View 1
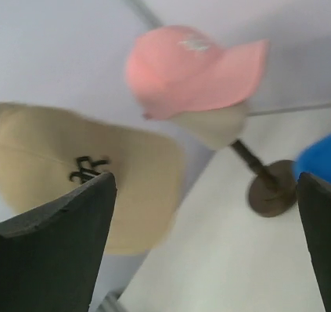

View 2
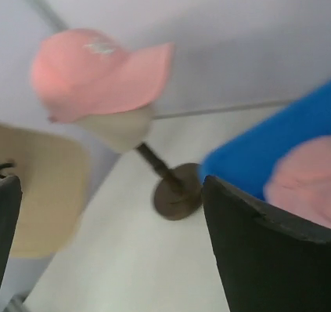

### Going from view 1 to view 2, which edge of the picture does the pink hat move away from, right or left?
Right

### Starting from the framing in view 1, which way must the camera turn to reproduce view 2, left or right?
Right

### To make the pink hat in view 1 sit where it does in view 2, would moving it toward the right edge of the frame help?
No

